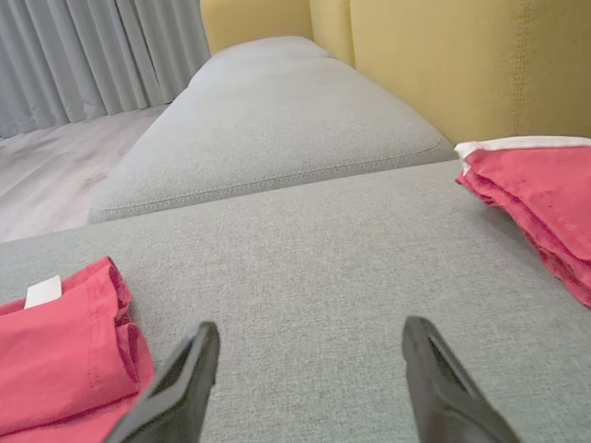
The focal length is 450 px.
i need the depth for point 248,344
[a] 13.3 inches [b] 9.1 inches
b
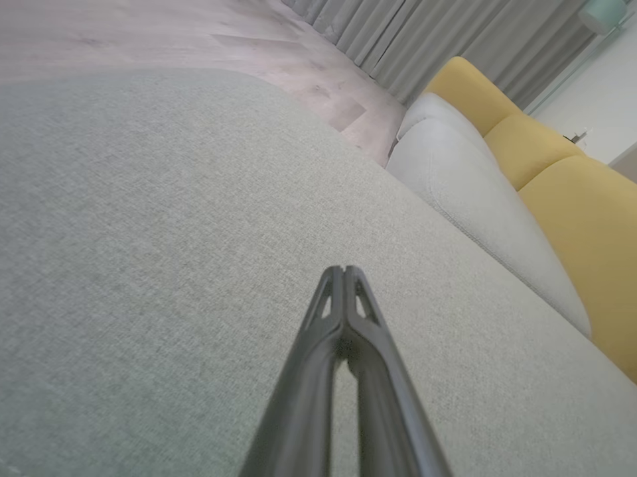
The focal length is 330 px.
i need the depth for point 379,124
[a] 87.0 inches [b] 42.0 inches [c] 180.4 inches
a
